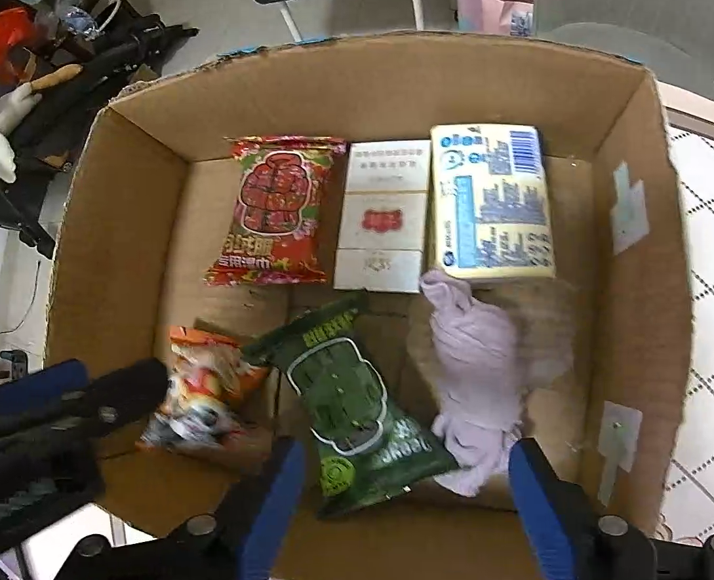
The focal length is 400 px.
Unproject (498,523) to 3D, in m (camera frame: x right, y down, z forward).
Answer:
(0.080, 0.135, 0.196)

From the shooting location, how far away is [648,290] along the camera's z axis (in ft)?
0.50

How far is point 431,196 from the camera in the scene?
253 mm

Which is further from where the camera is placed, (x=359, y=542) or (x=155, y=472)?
(x=155, y=472)

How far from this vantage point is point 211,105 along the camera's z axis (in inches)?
9.36

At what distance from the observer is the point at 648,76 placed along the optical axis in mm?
140

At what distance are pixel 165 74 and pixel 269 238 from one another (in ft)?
5.49

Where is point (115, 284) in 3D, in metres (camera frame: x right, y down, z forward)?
(-0.180, -0.010, 0.264)

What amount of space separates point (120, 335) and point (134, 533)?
0.664 feet

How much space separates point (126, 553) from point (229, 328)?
0.23m

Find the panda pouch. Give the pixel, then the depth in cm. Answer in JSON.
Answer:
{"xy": [205, 385], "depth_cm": 23.4}

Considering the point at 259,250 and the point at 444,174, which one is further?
the point at 259,250

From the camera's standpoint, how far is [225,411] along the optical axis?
23.3 cm

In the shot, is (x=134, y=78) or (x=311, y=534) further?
(x=134, y=78)

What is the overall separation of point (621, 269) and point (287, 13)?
1.10 m

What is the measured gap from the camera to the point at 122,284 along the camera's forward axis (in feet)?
0.89

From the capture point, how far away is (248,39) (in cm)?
132.9

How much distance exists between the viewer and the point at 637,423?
145 millimetres
